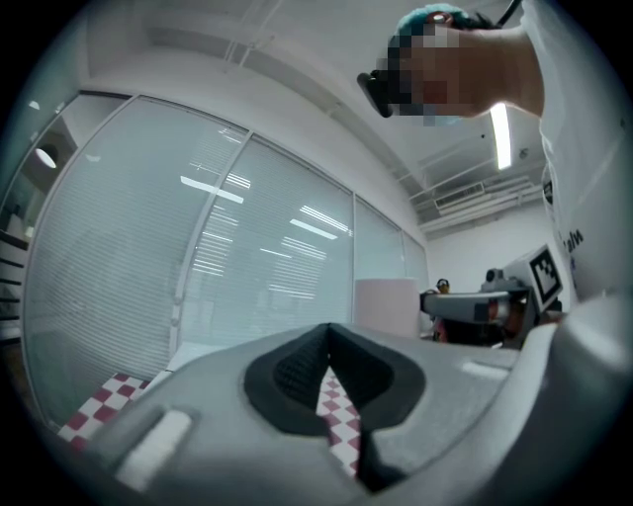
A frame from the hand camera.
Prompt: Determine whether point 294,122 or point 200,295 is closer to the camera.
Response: Point 200,295

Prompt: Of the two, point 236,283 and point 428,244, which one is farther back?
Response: Point 428,244

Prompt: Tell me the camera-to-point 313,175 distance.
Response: About 4.4 feet

